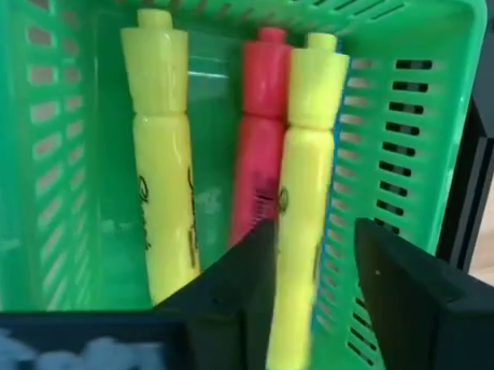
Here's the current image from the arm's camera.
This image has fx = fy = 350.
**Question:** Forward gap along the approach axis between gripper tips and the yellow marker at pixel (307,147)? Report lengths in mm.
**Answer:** 15

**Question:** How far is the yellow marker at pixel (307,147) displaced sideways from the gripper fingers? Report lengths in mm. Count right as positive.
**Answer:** -4

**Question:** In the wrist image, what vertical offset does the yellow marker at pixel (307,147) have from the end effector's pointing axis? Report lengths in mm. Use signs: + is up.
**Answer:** 24

